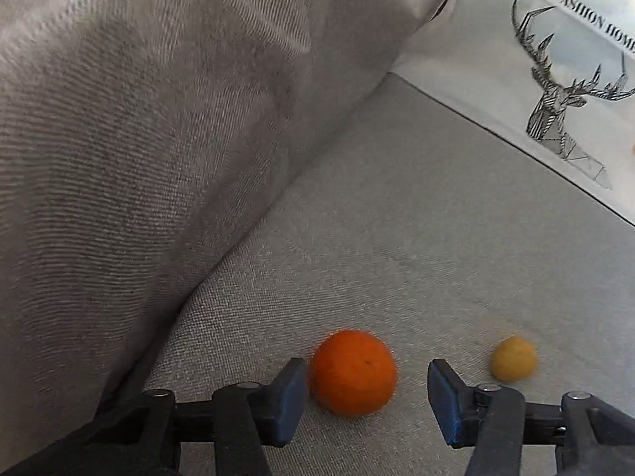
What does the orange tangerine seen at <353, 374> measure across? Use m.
Best guess: 0.041 meters.
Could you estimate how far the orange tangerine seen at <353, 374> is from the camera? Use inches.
Estimated at 6.7 inches.
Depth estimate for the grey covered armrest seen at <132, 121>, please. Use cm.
8.3 centimeters from the camera.
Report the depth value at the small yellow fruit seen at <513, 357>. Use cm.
Maybe 21.8 centimeters.
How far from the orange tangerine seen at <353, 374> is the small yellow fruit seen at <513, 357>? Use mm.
Just about 99 millimeters.
